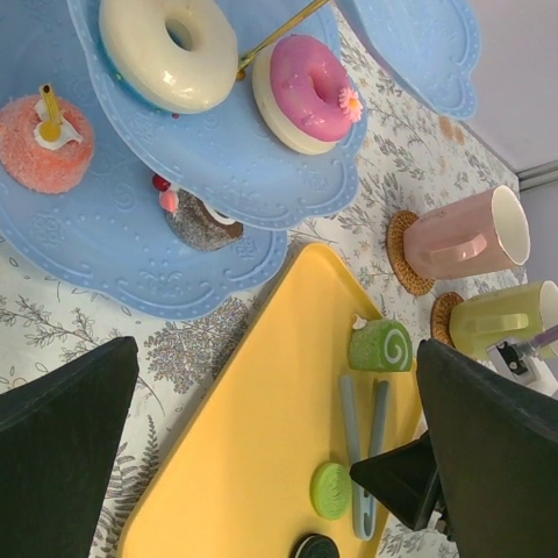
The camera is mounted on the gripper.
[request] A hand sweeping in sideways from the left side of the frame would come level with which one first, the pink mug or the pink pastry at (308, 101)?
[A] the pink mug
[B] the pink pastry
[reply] [B]
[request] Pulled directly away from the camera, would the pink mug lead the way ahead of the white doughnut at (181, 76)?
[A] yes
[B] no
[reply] [A]
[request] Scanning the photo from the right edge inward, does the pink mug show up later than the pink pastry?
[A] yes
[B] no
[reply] [B]
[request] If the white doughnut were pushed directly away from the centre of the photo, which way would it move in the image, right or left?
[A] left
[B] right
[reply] [A]
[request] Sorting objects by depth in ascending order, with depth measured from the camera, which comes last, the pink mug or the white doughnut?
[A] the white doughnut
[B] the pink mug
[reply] [B]
